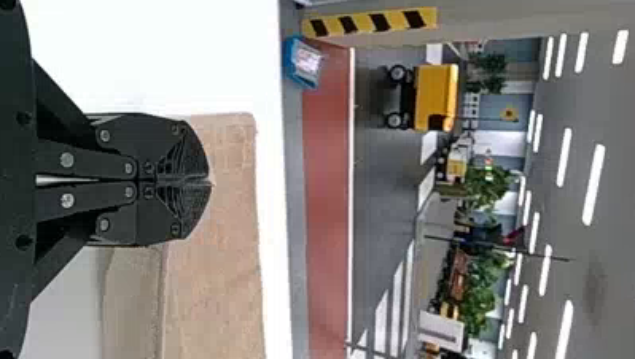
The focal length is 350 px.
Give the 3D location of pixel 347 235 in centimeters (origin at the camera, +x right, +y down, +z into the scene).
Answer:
(28.8, 53.4, 326.3)

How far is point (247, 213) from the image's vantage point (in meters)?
0.489

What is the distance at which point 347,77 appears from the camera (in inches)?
113.60

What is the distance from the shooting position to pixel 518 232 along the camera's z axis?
5.884m

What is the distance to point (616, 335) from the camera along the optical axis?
3.942 meters

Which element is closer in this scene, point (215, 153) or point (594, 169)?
point (215, 153)

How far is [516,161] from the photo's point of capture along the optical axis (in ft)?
45.600

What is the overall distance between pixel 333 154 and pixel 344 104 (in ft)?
1.508

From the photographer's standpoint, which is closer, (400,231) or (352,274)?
(352,274)

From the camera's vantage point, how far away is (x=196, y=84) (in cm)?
39.5

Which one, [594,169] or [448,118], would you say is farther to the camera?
[594,169]

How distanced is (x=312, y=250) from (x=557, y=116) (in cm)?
866.2

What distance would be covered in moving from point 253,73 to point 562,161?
8.684m

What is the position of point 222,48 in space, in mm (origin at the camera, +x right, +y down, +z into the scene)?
(-116, -160, 421)

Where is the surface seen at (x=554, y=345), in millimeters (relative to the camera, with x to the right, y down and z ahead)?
(4588, 3220, 6500)

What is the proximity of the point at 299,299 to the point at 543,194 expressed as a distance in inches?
363.55

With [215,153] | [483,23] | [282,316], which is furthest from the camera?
[483,23]

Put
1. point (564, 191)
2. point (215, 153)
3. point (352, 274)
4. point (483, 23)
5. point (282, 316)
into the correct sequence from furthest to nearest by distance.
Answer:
point (564, 191)
point (352, 274)
point (483, 23)
point (282, 316)
point (215, 153)

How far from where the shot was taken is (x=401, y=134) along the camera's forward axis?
4.958 meters

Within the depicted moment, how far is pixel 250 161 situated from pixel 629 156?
532.4 cm

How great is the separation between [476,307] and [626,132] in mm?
7117

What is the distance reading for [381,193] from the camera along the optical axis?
4.234 m

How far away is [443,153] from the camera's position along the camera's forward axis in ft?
29.874
